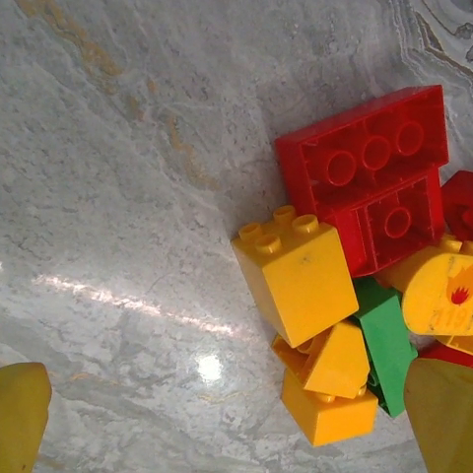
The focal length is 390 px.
Operator: Would the small green block at x=390, y=350 mostly fit inside a crop of the image's right half? Return JSON.
Robot: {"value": "yes"}
Operator: Rotate this picture by 180°. Which side is the orange lego at x=290, y=256 on relative to the small green block at x=390, y=350, left or right? Return JSON.
Robot: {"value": "right"}
